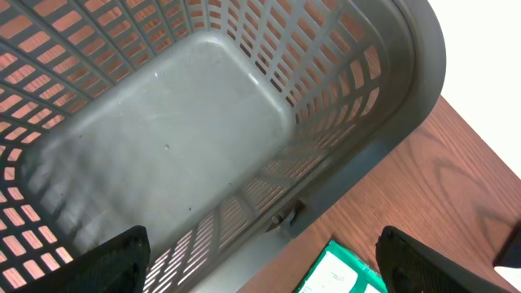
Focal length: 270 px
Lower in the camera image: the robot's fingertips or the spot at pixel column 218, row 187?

the robot's fingertips

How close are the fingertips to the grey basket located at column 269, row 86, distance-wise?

around 35.7 cm

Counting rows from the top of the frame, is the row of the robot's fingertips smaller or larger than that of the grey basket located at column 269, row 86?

larger

